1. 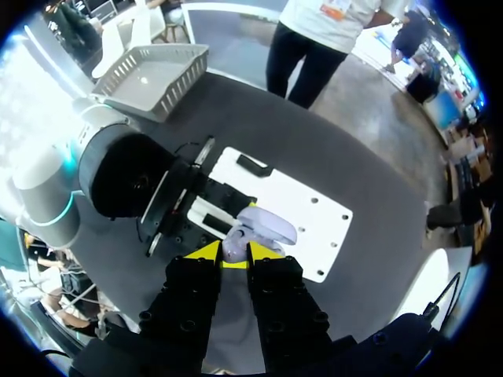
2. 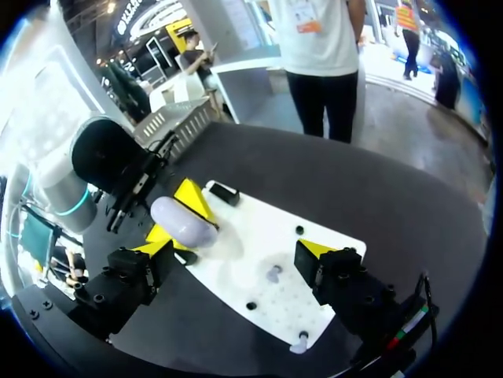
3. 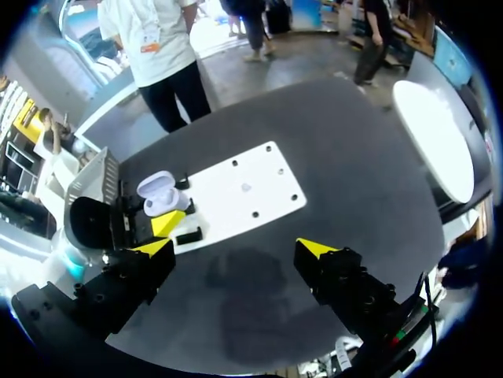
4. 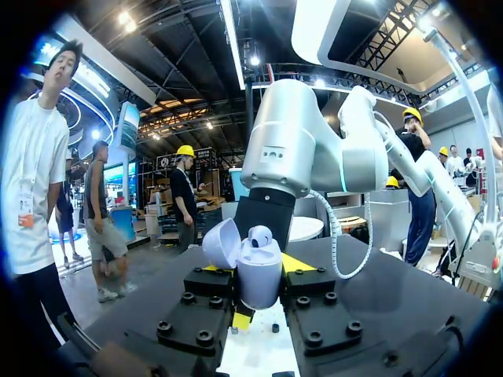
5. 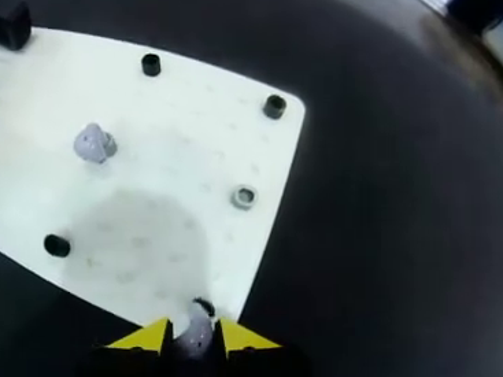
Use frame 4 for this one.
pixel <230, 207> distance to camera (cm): 140
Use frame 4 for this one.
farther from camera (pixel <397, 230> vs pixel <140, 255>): pixel <140, 255>
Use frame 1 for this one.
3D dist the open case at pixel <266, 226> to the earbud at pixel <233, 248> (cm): 3
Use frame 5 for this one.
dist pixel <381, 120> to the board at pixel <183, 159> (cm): 15
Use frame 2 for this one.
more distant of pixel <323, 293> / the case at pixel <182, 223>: case at pixel <182, 223>
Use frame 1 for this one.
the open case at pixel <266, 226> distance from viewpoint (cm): 11
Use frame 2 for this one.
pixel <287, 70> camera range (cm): 62
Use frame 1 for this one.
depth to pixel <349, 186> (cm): 30
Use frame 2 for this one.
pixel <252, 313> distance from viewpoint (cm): 17
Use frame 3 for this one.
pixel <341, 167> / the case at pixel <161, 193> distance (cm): 34
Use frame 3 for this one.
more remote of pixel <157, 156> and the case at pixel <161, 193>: pixel <157, 156>
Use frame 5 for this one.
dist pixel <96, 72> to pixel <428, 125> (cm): 26
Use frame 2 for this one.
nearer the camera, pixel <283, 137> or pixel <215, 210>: pixel <215, 210>
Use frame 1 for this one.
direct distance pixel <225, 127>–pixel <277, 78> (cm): 73
